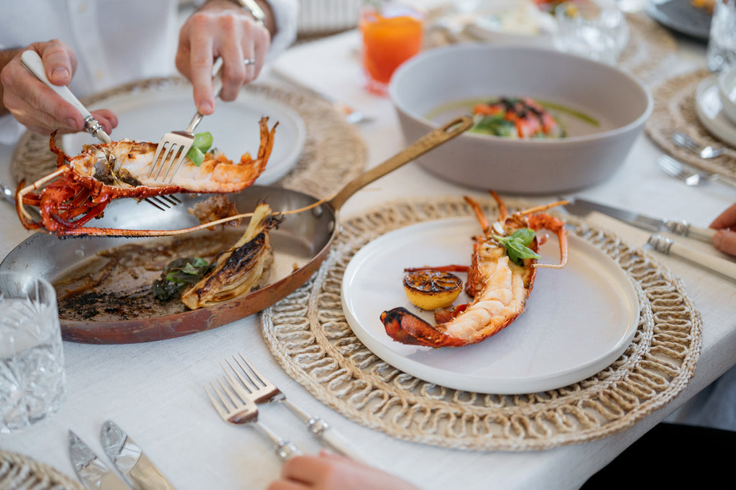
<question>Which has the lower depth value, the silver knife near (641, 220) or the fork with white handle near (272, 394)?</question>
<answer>Should be the fork with white handle.</answer>
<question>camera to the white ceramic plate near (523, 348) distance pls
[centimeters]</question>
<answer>It's about 72.3 centimeters away.</answer>
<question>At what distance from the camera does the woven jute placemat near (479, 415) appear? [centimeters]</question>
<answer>67.2 centimeters from the camera.</answer>
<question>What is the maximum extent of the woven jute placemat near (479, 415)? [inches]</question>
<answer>Around 13.6 inches, longest side.</answer>
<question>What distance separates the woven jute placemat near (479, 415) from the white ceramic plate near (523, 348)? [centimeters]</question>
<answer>About 8.1 centimeters apart.</answer>
